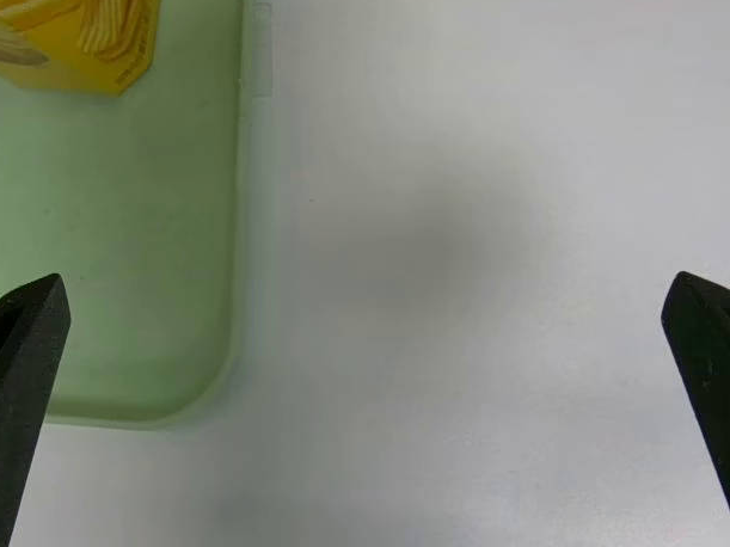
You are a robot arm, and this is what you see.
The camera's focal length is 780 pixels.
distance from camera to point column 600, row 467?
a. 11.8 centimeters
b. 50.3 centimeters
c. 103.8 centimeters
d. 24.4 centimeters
d
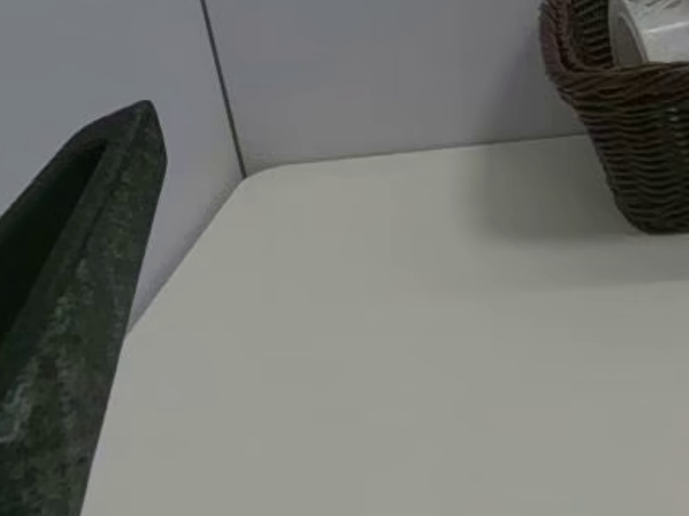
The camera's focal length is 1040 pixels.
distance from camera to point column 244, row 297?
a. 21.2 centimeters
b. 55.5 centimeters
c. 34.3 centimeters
b
